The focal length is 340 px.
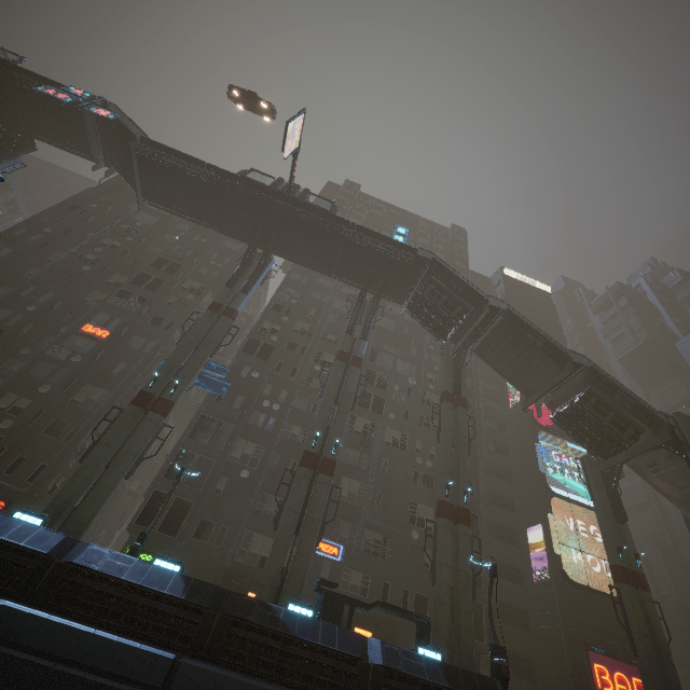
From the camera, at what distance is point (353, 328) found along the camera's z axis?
2944cm

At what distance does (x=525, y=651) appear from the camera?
25984mm

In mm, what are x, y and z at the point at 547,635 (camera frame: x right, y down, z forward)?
(15179, 21818, 25906)

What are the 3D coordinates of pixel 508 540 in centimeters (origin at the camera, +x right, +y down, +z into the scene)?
(1502, 1800, 3173)

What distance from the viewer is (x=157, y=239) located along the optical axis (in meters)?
40.0

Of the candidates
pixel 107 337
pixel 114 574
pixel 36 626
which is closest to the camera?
pixel 36 626

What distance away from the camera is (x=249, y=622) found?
12.7m

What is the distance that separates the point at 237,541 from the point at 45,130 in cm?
3899

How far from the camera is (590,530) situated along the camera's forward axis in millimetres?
30578

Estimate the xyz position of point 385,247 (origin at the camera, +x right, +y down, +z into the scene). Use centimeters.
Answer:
(337, -813, 2873)

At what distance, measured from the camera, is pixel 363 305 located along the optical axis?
33125 mm

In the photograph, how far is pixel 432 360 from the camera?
4066 cm

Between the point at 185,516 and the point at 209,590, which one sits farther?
the point at 185,516

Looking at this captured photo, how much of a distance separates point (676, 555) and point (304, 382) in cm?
5620

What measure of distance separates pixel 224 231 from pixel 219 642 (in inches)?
1126

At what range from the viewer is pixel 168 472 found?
2348cm

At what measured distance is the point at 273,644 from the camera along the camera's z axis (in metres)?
12.5

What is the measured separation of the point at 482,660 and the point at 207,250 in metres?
47.1

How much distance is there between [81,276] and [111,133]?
41.8ft

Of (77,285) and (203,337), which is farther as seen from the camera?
(77,285)

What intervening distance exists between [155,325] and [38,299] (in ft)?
29.3

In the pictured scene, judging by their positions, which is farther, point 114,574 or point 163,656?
point 114,574

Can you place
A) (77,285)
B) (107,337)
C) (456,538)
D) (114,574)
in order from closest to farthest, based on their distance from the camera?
(114,574), (456,538), (107,337), (77,285)
